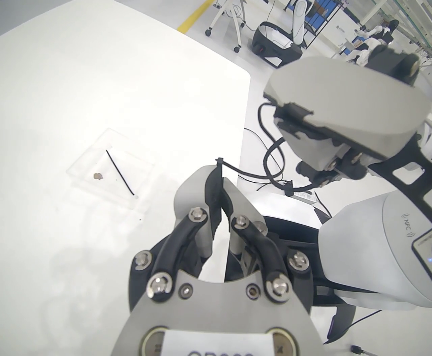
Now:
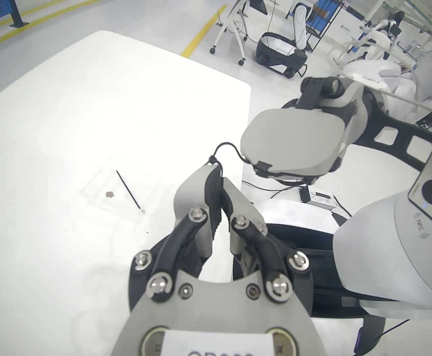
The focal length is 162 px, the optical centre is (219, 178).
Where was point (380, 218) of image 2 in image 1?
[368, 215]
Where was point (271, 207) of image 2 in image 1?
[260, 200]
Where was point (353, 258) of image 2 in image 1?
[338, 251]
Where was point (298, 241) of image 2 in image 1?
[282, 233]
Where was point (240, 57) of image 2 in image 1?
[236, 44]
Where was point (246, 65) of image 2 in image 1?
[241, 53]
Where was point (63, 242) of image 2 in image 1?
[44, 227]
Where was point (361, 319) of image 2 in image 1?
[335, 308]
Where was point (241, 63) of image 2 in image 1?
[236, 50]
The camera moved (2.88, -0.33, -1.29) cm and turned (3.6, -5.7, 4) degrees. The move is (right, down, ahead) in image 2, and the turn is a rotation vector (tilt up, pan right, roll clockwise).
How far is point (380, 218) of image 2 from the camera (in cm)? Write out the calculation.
In image 1: (368, 215)
Lens distortion: too large to triangulate
Estimated depth ≈ 28.1 cm
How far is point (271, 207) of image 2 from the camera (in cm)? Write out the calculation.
In image 1: (260, 200)
Lens distortion: small
Without the rotation = (260, 200) rotated by (-3.6, 5.7, -4) degrees = (280, 208)
Shift in x = 280 - 271 = 9 px, too small to triangulate
Estimated depth ≈ 71.4 cm
